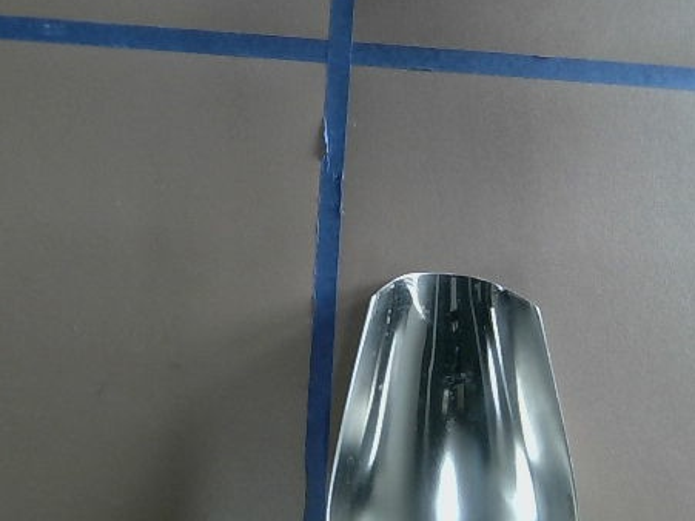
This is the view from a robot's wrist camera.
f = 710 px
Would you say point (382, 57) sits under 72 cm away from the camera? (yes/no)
yes
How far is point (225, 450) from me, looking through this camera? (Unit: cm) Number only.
30.0
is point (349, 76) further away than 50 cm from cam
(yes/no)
no
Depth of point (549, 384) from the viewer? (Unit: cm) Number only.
30.2
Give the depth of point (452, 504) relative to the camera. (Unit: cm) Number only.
28.5
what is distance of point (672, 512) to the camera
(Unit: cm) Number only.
31.6
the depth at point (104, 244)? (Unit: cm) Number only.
29.9
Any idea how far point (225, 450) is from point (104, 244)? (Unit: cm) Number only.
10.2
